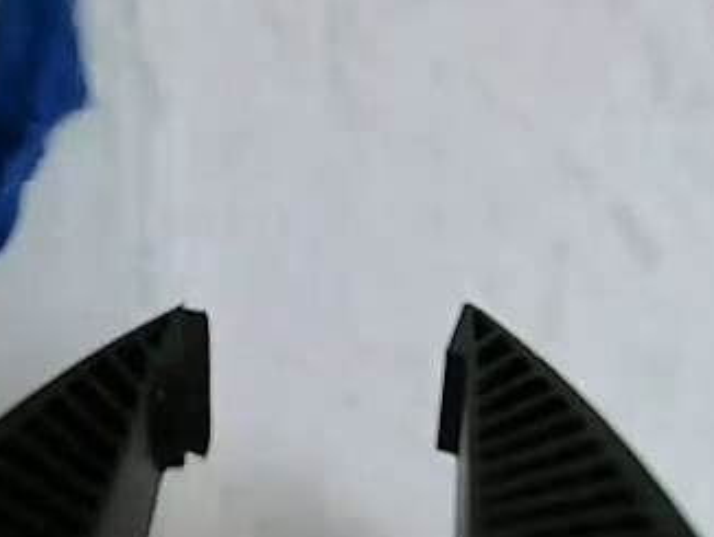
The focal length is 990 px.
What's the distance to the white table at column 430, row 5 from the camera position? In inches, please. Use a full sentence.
Along the camera's viewing axis, the white table at column 430, row 5 is 9.1 inches out.
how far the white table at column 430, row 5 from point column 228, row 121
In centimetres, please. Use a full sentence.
A straight line from the white table at column 430, row 5 to point column 228, row 121 would be 5.5 centimetres long.
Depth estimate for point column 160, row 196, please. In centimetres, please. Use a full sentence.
The distance from the camera to point column 160, row 196 is 24.3 centimetres.
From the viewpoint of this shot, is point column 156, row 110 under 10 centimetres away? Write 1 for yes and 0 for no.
0
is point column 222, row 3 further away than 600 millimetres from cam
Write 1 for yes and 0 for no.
0
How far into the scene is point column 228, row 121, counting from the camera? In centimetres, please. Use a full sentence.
Point column 228, row 121 sits 23.8 centimetres from the camera.
